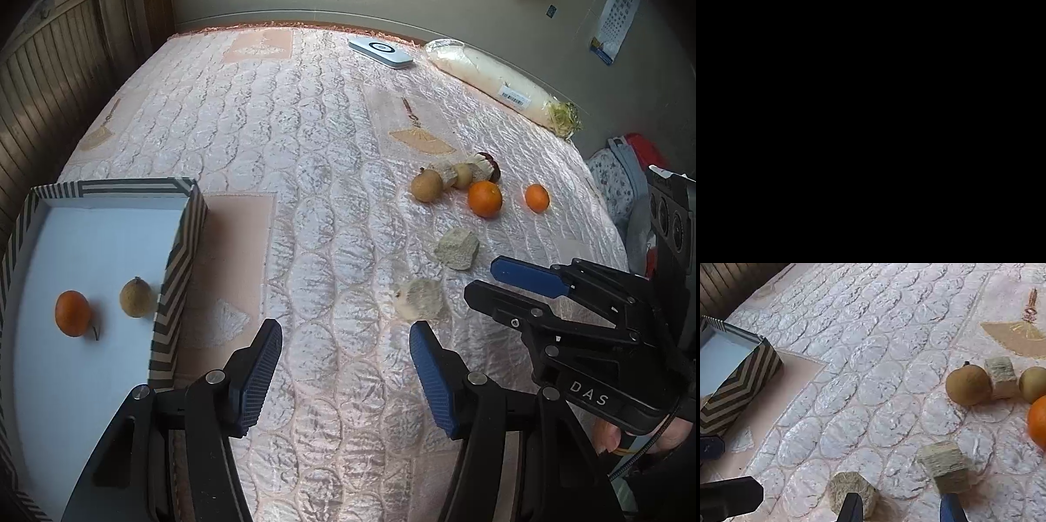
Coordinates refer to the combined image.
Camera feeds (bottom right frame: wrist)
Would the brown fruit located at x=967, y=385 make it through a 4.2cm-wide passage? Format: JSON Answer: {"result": true}
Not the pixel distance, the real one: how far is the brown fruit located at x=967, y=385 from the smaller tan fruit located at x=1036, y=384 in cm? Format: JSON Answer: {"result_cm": 4.5}
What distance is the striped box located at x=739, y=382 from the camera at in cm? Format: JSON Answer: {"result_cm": 21.6}
